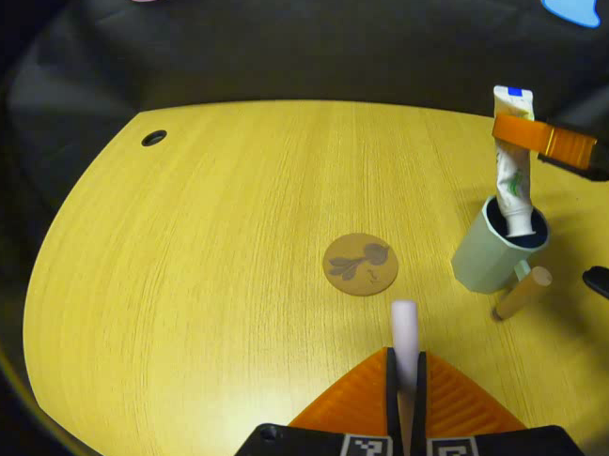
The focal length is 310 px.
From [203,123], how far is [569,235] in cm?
67.0

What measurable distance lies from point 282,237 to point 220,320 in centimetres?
12.3

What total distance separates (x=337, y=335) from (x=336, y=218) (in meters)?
0.160

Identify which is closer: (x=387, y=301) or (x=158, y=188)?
(x=387, y=301)

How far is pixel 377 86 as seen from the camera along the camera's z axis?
0.585 metres

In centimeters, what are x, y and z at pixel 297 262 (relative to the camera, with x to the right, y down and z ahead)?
(-0.8, 4.0, 31.5)

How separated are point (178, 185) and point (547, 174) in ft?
2.115

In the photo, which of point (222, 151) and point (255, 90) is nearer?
point (222, 151)

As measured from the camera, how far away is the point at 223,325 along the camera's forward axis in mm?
275

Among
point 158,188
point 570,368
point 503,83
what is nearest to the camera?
point 570,368

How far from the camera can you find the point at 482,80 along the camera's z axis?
52.1 cm

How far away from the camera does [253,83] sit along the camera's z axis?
0.587 meters

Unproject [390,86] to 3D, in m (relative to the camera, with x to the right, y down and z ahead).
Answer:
(0.165, -0.359, 0.582)

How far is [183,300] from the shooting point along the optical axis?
290 millimetres

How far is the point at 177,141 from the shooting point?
480 millimetres

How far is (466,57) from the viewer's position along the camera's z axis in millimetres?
480

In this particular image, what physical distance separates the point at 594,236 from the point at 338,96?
610mm

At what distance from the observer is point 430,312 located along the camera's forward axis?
26.6 cm

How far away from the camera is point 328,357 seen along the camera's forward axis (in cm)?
25.0

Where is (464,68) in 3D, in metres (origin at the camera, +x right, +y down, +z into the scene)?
(0.313, -0.410, 0.503)

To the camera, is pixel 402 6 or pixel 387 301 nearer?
pixel 387 301

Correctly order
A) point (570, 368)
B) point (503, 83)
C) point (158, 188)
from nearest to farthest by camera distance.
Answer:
point (570, 368)
point (158, 188)
point (503, 83)

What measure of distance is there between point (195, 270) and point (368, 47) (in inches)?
21.59
